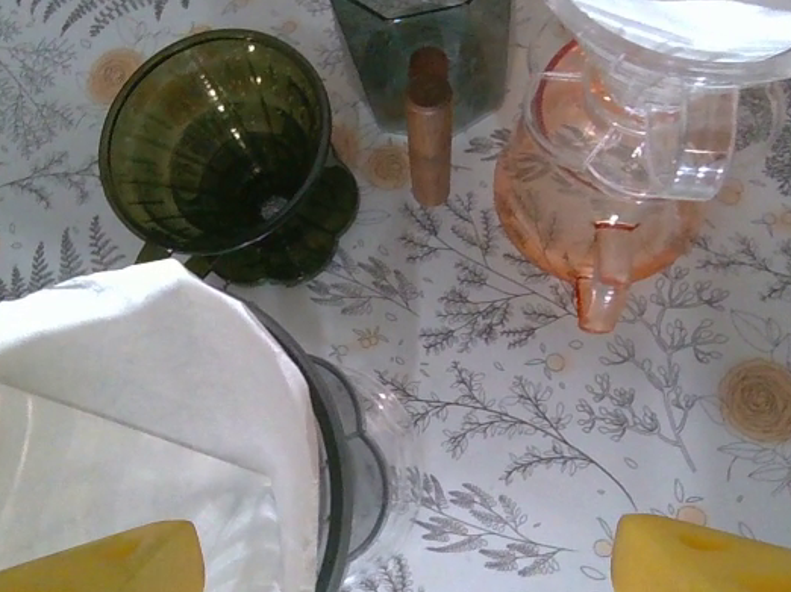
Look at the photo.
- What translation vector, in centimetres, points from the camera to the filter? Axes: x right, y down, z forward.
= (-7.3, 1.9, 14.8)
- What would the coordinates of the wooden handle be in the camera's reference frame (x right, y down, z forward), in centimetres?
= (1.1, -7.9, 23.8)
- What are the coordinates, in centimetres, of the green dripper in a camera-centered frame with axes x right, y down, z forward?
= (-9.1, -9.2, 30.2)
